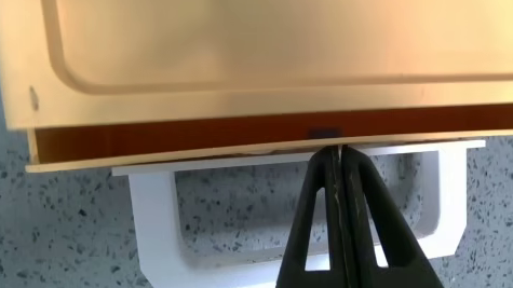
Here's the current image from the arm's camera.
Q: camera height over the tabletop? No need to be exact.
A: The camera is 18 centimeters above the tabletop.
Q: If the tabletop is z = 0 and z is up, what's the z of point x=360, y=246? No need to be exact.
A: Point x=360, y=246 is 11 centimeters above the tabletop.
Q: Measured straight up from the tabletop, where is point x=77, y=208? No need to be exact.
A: Measured up from the tabletop, point x=77, y=208 is at 0 centimeters.
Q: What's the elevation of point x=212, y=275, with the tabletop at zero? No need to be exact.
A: Point x=212, y=275 is 4 centimeters above the tabletop.
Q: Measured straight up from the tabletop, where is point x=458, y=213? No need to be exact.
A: Point x=458, y=213 is 4 centimeters above the tabletop.
